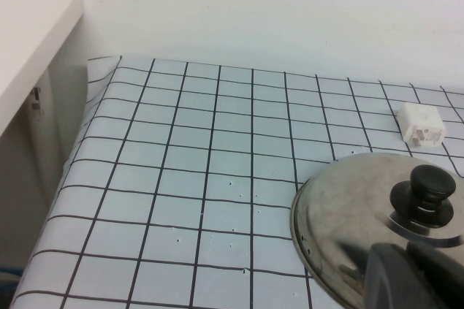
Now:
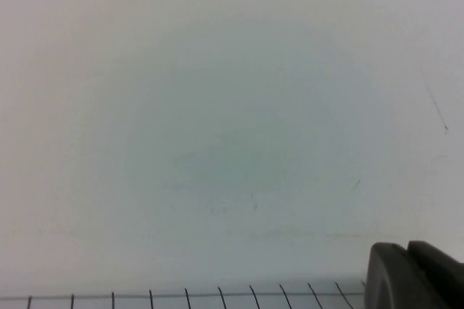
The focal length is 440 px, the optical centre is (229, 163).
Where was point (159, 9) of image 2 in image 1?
out of view
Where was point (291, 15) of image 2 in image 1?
out of view
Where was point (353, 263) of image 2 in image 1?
out of view
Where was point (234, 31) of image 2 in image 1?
out of view
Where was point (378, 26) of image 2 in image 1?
out of view
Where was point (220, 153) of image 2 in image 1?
out of view
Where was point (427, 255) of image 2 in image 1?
on the gripper
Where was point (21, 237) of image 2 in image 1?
out of view
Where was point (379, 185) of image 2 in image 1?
out of view
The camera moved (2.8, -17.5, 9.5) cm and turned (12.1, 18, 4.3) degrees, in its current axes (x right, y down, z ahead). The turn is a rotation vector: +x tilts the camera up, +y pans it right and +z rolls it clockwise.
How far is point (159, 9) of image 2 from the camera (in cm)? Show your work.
In image 1: out of view, so can't triangulate
Depth ≈ 43.6 cm
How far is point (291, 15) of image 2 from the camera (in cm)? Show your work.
In image 1: out of view, so can't triangulate
Depth ≈ 47.2 cm
